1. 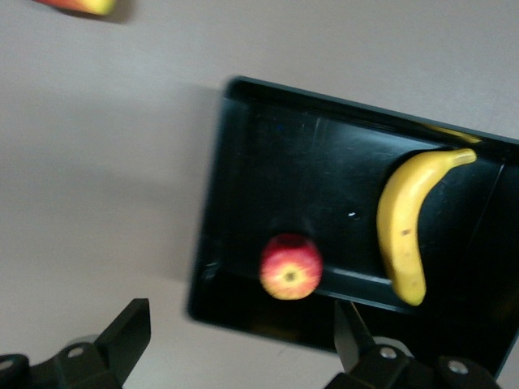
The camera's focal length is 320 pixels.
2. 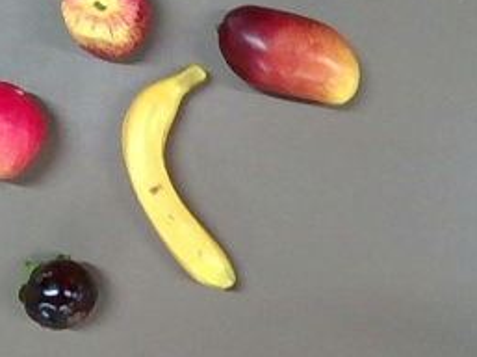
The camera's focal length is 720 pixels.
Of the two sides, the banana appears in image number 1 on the right.
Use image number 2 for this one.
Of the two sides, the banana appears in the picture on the left.
